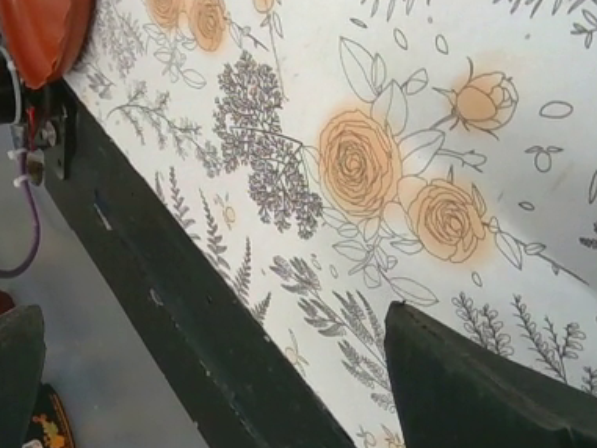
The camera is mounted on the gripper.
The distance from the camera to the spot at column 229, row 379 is 33.9 cm.
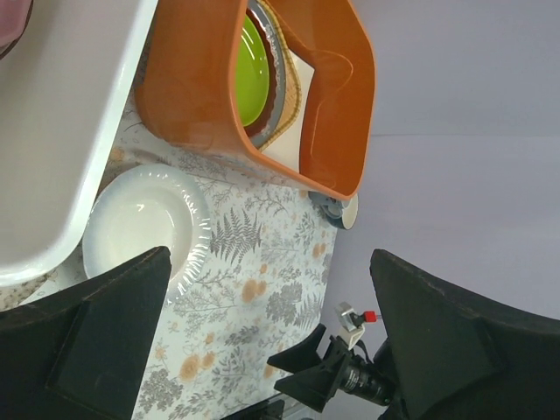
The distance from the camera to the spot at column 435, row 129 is 92.5 cm.
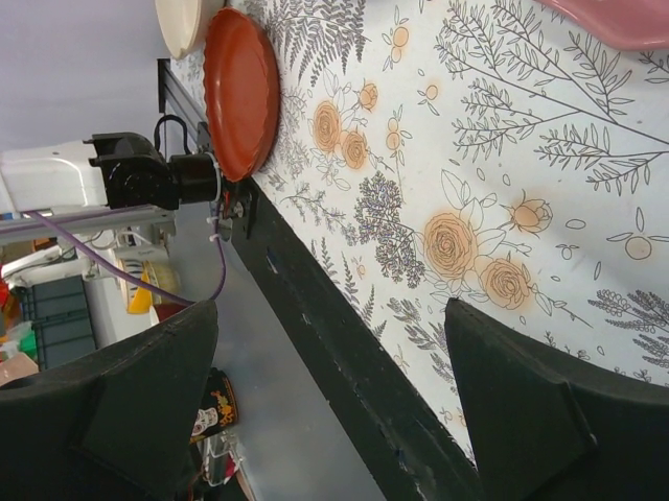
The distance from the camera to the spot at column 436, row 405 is 27.6 cm.
